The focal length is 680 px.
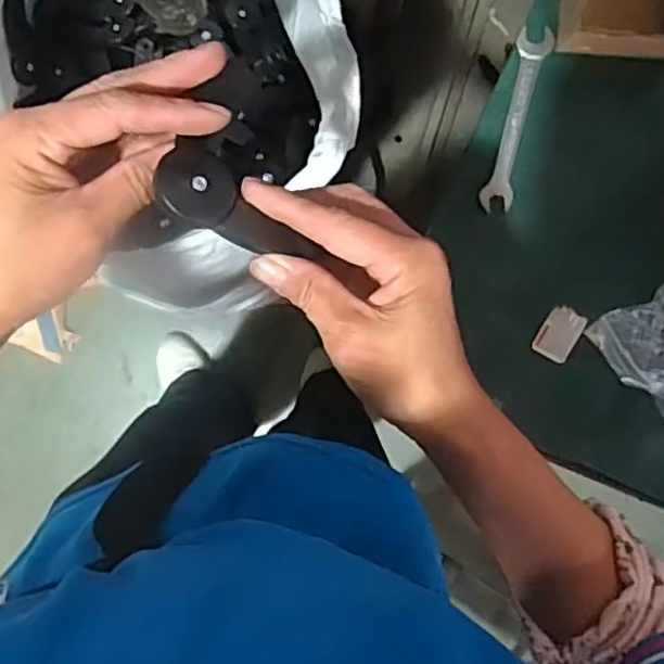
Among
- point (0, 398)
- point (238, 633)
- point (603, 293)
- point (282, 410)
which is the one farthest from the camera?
point (0, 398)

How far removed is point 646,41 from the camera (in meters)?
0.47

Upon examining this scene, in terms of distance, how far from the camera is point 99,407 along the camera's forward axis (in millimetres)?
1346

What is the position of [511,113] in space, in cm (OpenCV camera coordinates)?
(13.5, -16.4, 51.0)

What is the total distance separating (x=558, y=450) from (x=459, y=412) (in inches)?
11.37

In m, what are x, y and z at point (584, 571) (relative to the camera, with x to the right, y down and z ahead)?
(0.114, 0.108, 0.306)

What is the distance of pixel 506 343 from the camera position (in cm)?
54.2

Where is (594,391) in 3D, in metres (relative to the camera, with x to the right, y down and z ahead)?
(0.201, 0.045, 0.522)

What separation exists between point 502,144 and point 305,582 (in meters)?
0.37

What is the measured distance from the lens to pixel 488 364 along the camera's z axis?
0.55 m

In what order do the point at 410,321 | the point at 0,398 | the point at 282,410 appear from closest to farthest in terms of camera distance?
the point at 410,321, the point at 282,410, the point at 0,398

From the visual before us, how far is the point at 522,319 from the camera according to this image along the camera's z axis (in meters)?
0.54

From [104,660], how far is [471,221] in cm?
40.7

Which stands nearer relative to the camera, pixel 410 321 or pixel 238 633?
pixel 238 633

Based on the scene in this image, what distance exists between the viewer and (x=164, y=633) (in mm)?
228

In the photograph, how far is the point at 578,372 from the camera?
0.53 m

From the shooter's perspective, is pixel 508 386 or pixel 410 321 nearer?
pixel 410 321

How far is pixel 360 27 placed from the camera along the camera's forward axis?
87.0 centimetres

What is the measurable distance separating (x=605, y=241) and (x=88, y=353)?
108.9 centimetres

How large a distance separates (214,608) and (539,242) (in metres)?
0.38

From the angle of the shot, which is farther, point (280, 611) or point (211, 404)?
point (211, 404)

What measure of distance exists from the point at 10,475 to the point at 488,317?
1.16 meters

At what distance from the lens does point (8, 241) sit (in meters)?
0.28
